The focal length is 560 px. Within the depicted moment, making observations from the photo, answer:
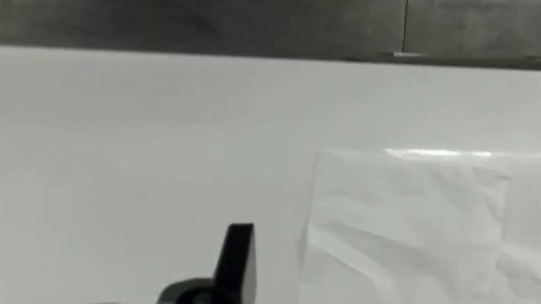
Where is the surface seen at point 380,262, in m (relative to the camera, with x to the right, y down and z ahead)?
(0.069, 0.069, 0.345)

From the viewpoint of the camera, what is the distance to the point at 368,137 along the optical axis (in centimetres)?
33.4

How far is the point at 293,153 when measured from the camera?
1.085 feet

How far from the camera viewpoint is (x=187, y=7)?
1.229 m

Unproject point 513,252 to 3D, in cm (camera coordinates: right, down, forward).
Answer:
(15.8, 6.5, 35.4)

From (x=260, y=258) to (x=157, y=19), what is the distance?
98.2cm

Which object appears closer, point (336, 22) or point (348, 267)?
point (348, 267)

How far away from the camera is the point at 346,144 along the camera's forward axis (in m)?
0.333

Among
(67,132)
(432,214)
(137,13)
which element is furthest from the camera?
(137,13)

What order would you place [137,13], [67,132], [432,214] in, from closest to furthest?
1. [67,132]
2. [432,214]
3. [137,13]

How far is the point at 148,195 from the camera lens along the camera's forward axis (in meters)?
0.325

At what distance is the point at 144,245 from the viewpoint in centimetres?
32.9

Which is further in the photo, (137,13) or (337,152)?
(137,13)

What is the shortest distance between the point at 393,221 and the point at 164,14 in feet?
3.257

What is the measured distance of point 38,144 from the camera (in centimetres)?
31.6

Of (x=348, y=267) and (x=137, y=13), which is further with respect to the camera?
(x=137, y=13)

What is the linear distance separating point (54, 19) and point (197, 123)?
100.6cm

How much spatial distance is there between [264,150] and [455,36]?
1103mm

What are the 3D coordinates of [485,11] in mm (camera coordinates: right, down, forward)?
(506, -330, 1304)

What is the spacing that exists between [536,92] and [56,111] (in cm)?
28.4

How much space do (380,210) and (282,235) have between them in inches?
2.45

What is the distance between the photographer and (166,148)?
0.323m

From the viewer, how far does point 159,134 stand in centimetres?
32.2
